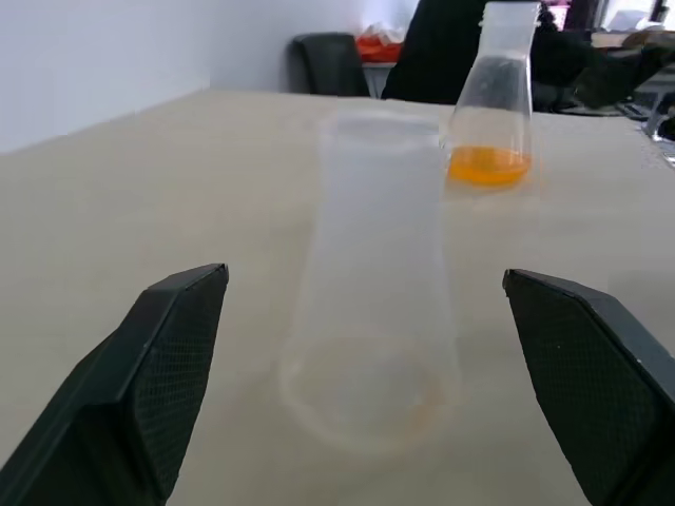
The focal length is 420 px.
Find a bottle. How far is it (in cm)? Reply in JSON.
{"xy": [504, 71], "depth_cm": 35.9}
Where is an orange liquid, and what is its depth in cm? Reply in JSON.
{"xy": [481, 166], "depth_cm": 39.5}
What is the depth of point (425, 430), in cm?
17.6
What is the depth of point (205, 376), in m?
0.085
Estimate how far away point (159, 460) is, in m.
0.064
